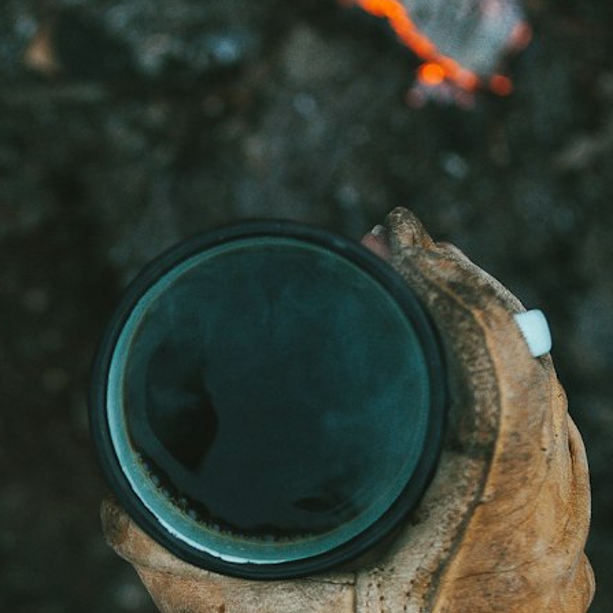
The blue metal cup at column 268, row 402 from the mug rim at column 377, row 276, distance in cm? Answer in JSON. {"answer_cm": 3.9}
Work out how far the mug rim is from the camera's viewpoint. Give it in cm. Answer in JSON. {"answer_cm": 33.7}
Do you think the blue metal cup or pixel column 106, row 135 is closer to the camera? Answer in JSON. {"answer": "blue metal cup"}
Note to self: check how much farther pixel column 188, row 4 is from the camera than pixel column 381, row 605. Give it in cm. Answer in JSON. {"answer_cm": 16.8}
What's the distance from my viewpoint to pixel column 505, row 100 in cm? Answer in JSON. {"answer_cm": 55.2}
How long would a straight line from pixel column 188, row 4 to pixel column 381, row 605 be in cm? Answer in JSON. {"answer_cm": 27.3}
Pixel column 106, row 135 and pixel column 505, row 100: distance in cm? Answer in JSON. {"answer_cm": 15.5}
